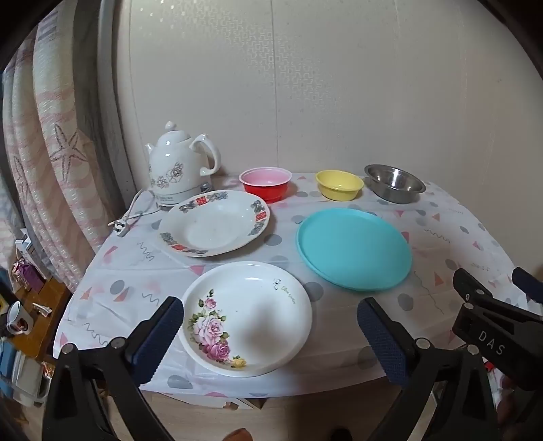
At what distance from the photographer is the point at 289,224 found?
1.270 ft

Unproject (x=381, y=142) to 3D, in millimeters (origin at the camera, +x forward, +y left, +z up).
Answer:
(547, -357, 300)

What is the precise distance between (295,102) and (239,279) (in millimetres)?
473

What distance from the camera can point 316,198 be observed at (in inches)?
18.36

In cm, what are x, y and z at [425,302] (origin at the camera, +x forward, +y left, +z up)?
(23.2, -22.8, -9.6)

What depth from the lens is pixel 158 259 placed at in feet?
1.050

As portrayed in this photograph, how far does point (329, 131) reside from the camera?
527 millimetres

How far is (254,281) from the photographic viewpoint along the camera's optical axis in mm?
275

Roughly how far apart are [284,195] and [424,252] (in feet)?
1.080

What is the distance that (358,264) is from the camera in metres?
0.299

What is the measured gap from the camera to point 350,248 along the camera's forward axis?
32.8cm

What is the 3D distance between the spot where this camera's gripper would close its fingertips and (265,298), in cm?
13.8

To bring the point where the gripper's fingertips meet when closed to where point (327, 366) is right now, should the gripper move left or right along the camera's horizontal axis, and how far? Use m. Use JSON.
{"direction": "right", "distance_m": 0.063}

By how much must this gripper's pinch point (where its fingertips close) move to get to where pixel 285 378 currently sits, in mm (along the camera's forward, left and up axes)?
(54, -17, -116)

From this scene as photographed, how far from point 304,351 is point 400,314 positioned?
0.458 feet

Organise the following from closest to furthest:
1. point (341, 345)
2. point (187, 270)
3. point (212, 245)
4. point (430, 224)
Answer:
point (341, 345), point (187, 270), point (212, 245), point (430, 224)

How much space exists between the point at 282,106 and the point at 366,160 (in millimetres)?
311

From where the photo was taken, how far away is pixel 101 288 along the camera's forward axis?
26.4cm

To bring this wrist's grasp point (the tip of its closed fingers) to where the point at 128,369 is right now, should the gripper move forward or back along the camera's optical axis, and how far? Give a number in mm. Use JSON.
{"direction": "back", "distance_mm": 79}

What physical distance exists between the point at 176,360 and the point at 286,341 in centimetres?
12.9

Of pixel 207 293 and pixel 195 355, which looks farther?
pixel 207 293

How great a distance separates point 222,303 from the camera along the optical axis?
0.833ft

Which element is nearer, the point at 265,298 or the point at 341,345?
the point at 341,345

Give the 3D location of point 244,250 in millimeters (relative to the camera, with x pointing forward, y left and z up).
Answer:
(334, 40, -22)

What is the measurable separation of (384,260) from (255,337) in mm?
232

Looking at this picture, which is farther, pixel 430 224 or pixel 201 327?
pixel 430 224

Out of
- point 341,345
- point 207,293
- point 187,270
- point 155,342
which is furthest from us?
point 187,270
